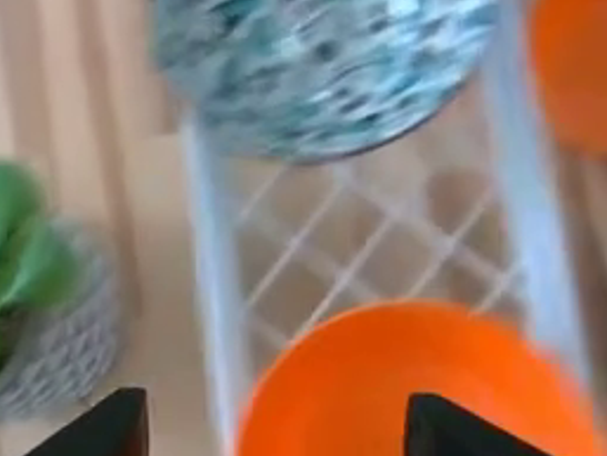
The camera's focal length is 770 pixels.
What is the depth value of point (x=343, y=372)? Answer in a sentence.
The camera sees point (x=343, y=372) at a depth of 10.3 inches.
Give the depth of point (x=537, y=298) relative to the camera. Answer in a sentence.
Point (x=537, y=298) lies at roughly 11.9 inches from the camera.
Please identify which of point (x=230, y=327) and point (x=341, y=138) is nearest the camera. Answer in a sentence.
Measured from the camera, the closer of point (x=230, y=327) and point (x=341, y=138) is point (x=341, y=138).
Quick one: depth of point (x=334, y=253)? Answer in a sentence.
Along the camera's viewing axis, point (x=334, y=253) is 18.4 inches out.
how far apart point (x=230, y=327) and point (x=67, y=5)
Answer in a sentence.
distance from point (x=230, y=327) to point (x=67, y=5) is roughly 12.3 inches
Measure how much further back point (x=67, y=5) is relative to point (x=93, y=357). Answer in a sentence.
The range offset of point (x=67, y=5) beyond point (x=93, y=357) is 4.2 inches.
Taking depth into account, what's the distance between point (x=334, y=253) and point (x=343, y=372)? Answer in a sentence.
In the real scene, point (x=334, y=253) and point (x=343, y=372) are separated by 8.1 inches, point to point.
